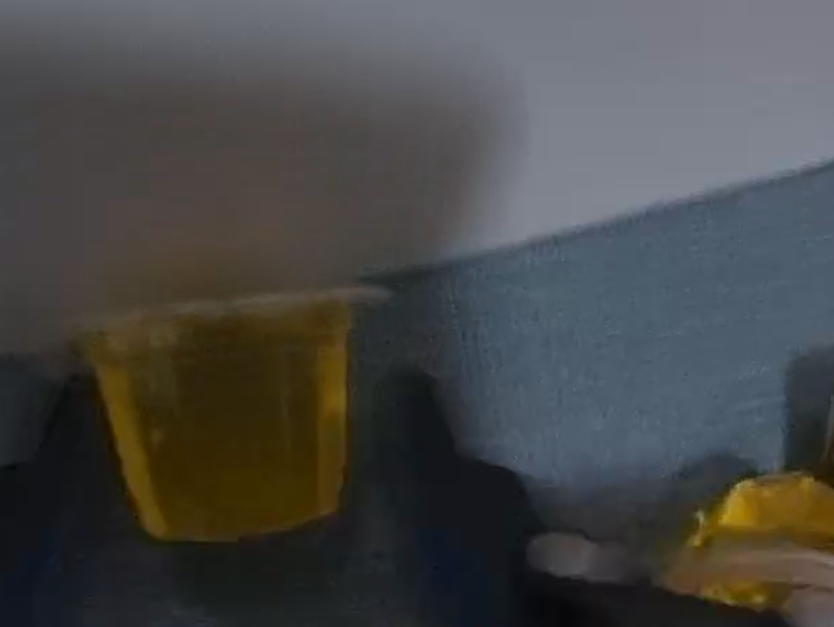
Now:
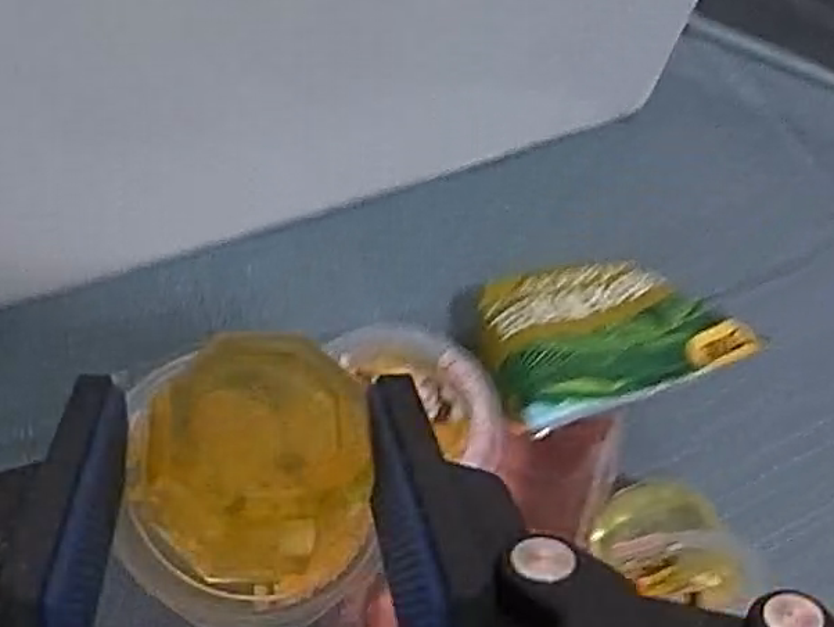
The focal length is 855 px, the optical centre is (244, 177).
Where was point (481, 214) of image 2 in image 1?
[824, 241]
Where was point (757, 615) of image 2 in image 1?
on the gripper
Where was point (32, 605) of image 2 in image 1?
on the gripper
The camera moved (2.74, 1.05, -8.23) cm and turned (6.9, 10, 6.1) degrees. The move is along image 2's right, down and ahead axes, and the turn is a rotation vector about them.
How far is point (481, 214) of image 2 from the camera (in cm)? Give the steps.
Match in image 1: (824, 241)
Lens distortion: too large to triangulate
Estimated depth ≈ 25.7 cm
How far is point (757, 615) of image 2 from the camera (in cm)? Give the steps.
Match in image 1: it moves with the camera, so can't triangulate
Estimated depth ≈ 6.5 cm
